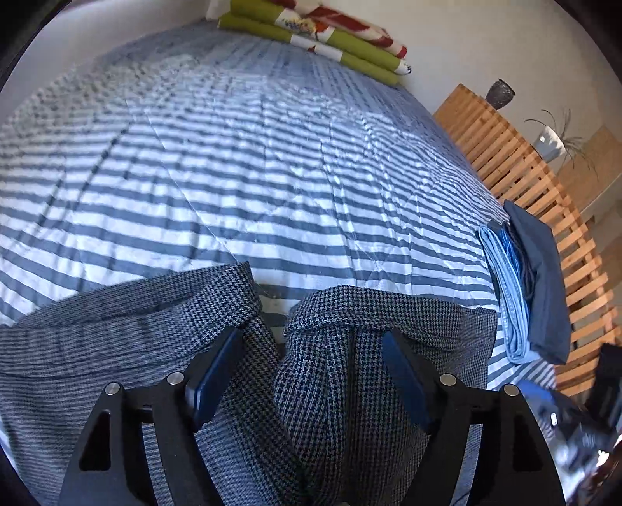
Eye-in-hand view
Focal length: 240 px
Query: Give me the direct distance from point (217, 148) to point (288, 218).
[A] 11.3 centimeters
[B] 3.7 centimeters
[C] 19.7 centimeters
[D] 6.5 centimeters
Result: [A]
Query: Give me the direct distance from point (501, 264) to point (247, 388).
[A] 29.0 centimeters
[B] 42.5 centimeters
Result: [B]
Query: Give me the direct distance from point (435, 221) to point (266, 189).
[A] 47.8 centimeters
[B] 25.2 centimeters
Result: [B]
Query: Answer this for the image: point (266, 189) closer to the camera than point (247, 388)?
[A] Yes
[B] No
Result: [B]
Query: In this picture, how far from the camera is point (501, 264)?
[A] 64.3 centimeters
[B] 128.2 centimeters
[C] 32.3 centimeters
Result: [C]
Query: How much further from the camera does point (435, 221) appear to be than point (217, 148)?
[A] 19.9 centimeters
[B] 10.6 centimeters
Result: [B]
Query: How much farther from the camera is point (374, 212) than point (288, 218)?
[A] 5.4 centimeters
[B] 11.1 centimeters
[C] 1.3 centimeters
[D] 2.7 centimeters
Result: [A]
